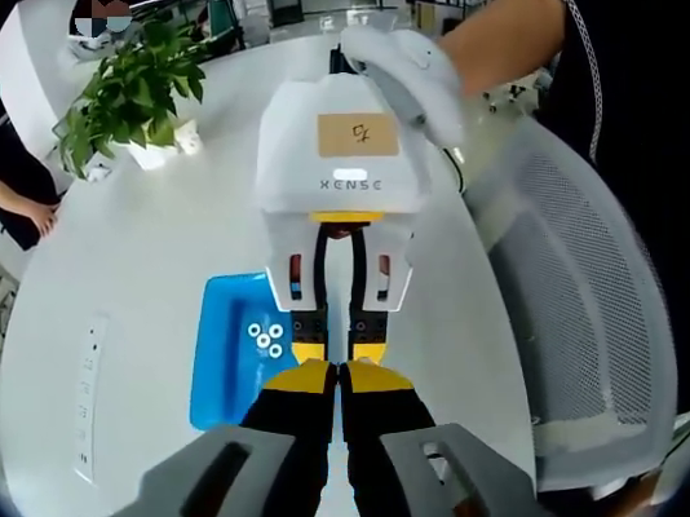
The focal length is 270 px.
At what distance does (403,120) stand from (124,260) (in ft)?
1.65

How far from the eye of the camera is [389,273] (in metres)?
0.16

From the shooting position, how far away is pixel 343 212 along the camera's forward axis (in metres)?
0.09

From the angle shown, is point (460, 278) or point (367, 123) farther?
point (460, 278)

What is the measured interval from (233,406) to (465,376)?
247 millimetres

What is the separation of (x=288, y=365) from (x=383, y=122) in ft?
0.84

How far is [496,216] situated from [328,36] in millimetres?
1398

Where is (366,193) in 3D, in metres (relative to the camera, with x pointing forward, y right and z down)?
(0.081, 0.007, -0.020)

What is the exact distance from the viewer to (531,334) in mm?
267

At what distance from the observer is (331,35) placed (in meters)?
1.13

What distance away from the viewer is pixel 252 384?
0.849ft

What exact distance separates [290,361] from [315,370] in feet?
0.60

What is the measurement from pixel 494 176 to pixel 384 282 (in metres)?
0.29

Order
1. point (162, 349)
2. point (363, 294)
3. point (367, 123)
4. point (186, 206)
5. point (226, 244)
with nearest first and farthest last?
point (367, 123), point (363, 294), point (162, 349), point (226, 244), point (186, 206)

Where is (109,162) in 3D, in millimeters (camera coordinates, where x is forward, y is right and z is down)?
(604, -780, -301)

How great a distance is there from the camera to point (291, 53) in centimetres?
94.8

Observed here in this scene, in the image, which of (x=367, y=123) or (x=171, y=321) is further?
(x=171, y=321)

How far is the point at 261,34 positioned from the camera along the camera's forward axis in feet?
8.87

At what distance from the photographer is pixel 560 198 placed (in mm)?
244

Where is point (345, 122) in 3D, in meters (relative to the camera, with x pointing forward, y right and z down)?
(0.077, 0.000, -0.042)

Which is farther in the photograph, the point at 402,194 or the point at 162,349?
the point at 162,349

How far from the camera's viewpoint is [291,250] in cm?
15.1

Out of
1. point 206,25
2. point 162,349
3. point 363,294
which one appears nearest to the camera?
point 363,294
